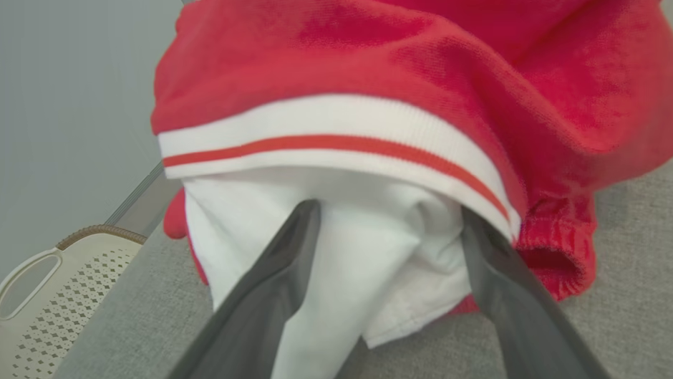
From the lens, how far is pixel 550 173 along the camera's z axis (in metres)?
0.088

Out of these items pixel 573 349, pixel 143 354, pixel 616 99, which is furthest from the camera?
pixel 143 354

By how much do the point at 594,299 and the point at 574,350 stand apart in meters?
0.063

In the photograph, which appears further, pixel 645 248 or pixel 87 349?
pixel 87 349

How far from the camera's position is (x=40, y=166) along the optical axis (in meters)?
0.503

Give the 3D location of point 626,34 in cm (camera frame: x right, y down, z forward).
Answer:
(6.9, -3.7, 7.5)

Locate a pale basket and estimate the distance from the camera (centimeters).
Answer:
(28, 317), 45.7 centimeters

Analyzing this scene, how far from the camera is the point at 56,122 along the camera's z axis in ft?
1.667

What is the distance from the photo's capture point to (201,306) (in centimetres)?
15.3

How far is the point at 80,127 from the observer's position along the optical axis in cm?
53.4

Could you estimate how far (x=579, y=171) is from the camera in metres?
0.084

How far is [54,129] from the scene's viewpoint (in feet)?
1.664

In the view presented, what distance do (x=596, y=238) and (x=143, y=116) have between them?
25.71 inches

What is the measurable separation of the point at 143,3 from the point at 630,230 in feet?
2.217

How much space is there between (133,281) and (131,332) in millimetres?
27

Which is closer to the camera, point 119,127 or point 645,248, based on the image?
point 645,248

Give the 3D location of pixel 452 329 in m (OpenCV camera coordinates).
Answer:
(0.039, 0.048, 0.114)

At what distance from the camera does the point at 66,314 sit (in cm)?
48.5
